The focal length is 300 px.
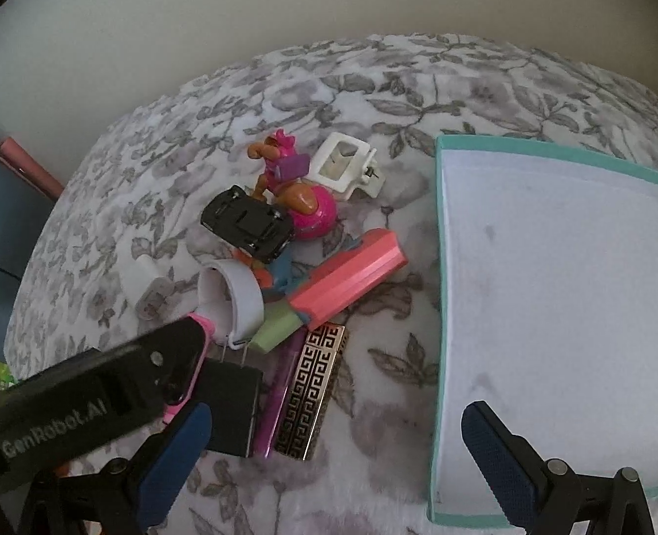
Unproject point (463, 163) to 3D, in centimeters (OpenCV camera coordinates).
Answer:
(9.9, -8.1, 20.2)

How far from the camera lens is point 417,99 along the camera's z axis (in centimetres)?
26.3

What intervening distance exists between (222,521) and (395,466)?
125 mm

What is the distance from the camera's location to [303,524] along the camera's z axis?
129 mm

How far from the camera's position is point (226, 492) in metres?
0.149

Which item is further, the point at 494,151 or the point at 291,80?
the point at 291,80

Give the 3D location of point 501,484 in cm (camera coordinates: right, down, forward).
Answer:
(5.1, 6.1, 6.1)

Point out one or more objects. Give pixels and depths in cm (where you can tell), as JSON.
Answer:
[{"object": "teal tray", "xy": [441, 310]}, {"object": "gold patterned bar", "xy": [311, 389], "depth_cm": 15.4}, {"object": "black charger", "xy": [229, 409], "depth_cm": 14.4}, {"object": "coral highlighter", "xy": [353, 275], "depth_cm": 15.9}, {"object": "white clip", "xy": [343, 162], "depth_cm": 21.7}]

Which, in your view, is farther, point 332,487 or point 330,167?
point 330,167

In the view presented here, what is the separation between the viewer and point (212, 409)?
0.141 metres

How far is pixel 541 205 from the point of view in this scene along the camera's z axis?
17.4 centimetres

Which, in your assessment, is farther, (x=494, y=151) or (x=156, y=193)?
(x=156, y=193)

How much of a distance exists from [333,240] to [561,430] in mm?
192

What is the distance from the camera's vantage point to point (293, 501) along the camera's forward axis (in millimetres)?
138

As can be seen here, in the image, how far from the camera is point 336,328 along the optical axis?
166 mm

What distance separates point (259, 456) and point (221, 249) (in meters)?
0.163

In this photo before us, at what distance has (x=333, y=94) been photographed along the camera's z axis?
30.2 cm

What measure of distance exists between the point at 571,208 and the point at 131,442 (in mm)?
396
